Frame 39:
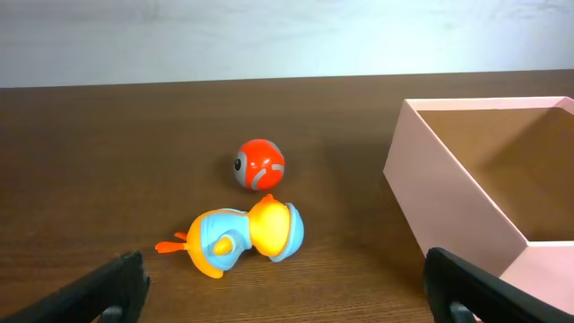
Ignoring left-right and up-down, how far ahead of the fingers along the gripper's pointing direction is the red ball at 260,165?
Roughly 8.1 in
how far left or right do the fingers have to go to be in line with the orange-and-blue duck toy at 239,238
1.6 in left
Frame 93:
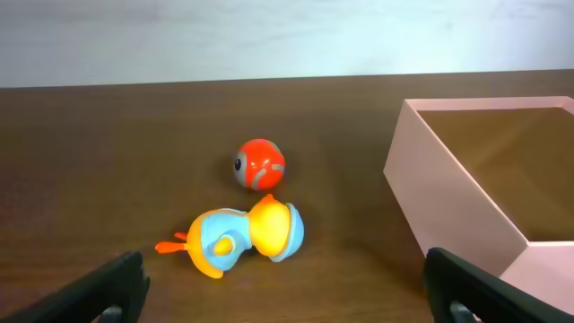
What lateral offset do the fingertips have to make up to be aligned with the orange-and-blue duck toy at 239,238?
1.6 in left
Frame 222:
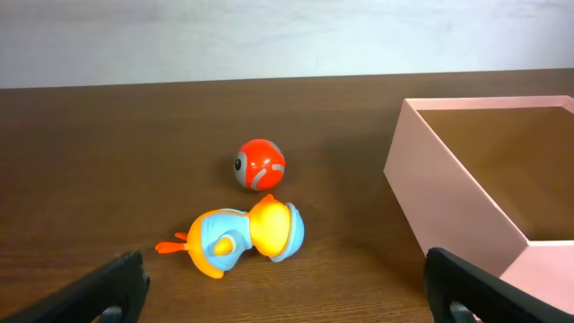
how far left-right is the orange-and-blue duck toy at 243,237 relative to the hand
1.5 in left
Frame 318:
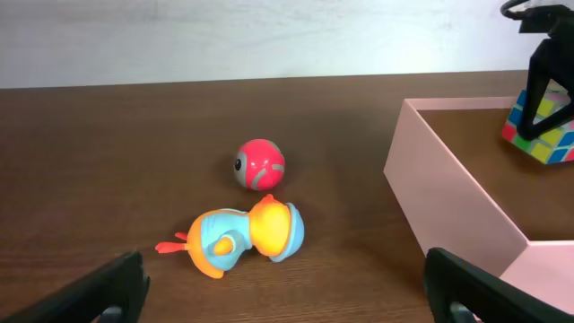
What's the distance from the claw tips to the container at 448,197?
Roughly 7.7 in
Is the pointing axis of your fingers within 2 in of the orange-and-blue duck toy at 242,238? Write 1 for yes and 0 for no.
0
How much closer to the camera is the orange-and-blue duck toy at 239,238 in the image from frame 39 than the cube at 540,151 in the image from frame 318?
2.0 in
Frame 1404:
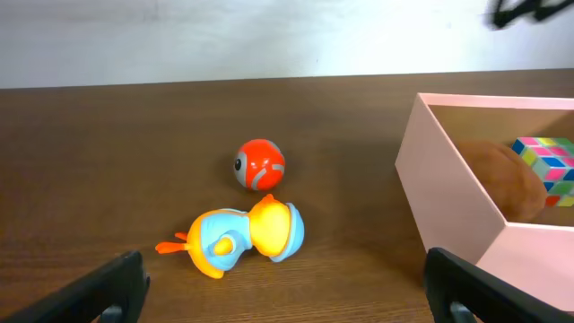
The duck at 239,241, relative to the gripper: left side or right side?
Left
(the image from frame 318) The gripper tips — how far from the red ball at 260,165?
Roughly 8.6 in
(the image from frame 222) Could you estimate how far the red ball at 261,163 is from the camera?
Roughly 12.2 in
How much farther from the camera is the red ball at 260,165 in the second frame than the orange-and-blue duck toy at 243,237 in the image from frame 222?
2.7 in
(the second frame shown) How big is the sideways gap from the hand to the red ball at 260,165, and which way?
1.2 in left
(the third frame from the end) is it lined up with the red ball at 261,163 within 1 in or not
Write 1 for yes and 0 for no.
0
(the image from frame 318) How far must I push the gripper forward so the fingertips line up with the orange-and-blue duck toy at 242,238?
Roughly 4.6 in
